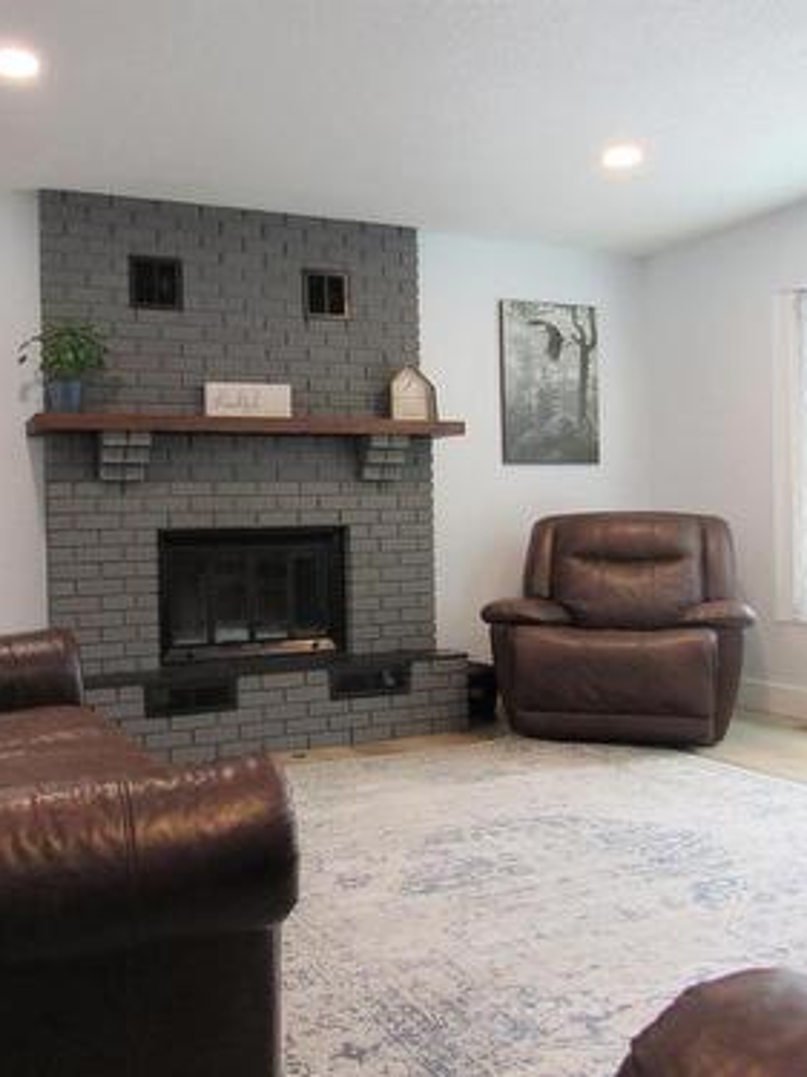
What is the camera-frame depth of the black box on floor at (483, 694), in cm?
443.4
